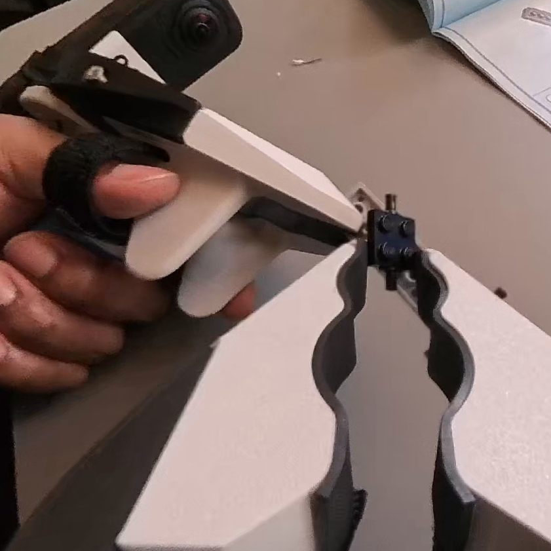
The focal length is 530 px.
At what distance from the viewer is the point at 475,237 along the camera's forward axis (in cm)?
22.0

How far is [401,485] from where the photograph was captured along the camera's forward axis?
6.61 inches

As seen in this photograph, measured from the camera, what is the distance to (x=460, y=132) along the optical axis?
26.6 cm

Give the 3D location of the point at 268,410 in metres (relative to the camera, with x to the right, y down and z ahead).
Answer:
(0.000, 0.021, 0.084)

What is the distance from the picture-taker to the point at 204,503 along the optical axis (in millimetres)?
71

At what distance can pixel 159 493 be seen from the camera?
0.242ft

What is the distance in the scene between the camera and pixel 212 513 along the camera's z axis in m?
0.070

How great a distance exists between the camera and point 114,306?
0.720ft

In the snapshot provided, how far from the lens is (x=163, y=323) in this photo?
0.258 m

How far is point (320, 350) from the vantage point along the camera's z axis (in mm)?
96
